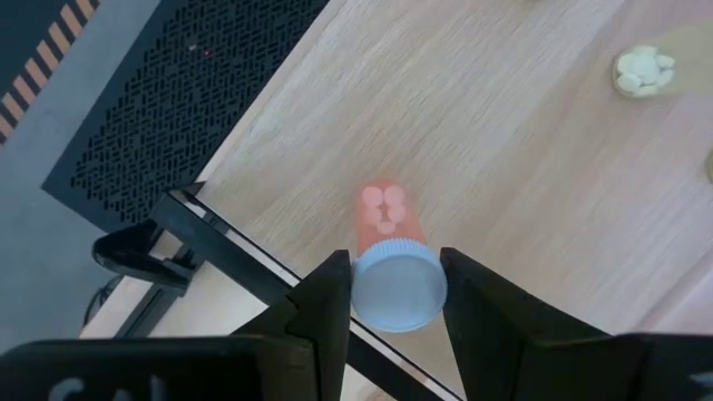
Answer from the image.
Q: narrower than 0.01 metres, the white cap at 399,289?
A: no
